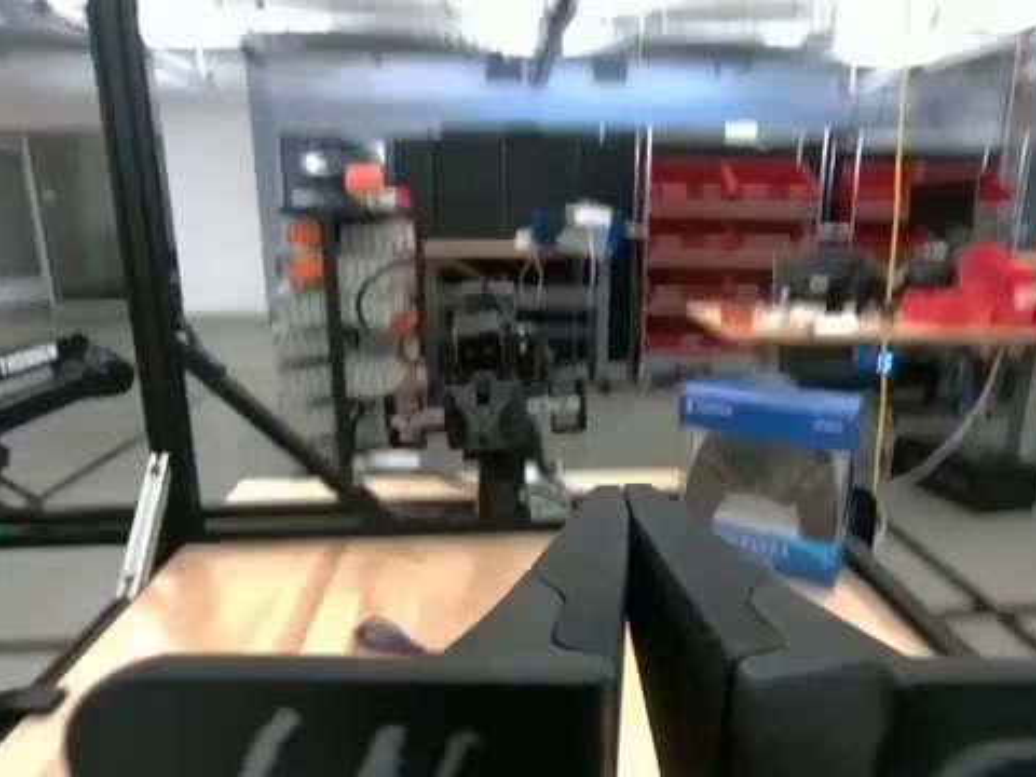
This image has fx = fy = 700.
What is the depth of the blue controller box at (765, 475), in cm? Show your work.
Real size ≈ 15.2 cm
Edges: (691, 466), (849, 487)
Size in pixels = √((849 - 691)² + (487 - 466)²) = 159 px
Depth = focal length × real size / size in pixels = 700 × 15.2 / 159 = 66.9 cm
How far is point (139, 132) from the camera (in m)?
0.667
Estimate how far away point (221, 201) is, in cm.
468.5
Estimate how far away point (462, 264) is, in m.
4.009
